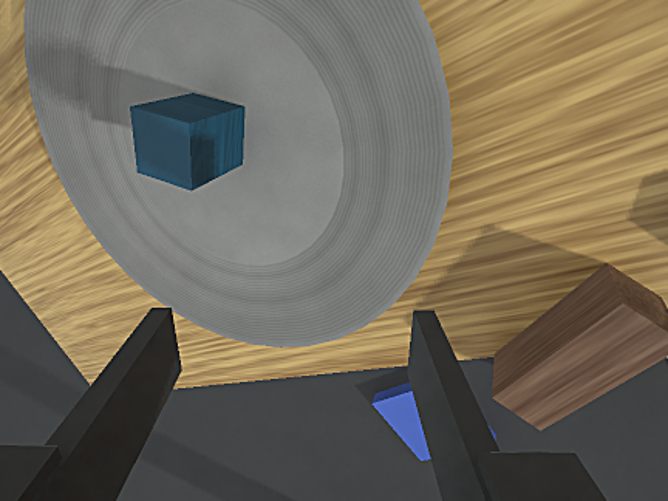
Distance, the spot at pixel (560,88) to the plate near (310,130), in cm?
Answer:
11.2 cm
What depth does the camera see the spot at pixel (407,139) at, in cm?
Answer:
18.2 cm
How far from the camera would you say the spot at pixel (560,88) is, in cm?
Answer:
16.6 cm
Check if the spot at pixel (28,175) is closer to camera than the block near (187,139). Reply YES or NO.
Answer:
NO
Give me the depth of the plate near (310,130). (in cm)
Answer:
20.8 cm
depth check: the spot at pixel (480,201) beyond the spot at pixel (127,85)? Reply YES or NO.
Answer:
NO
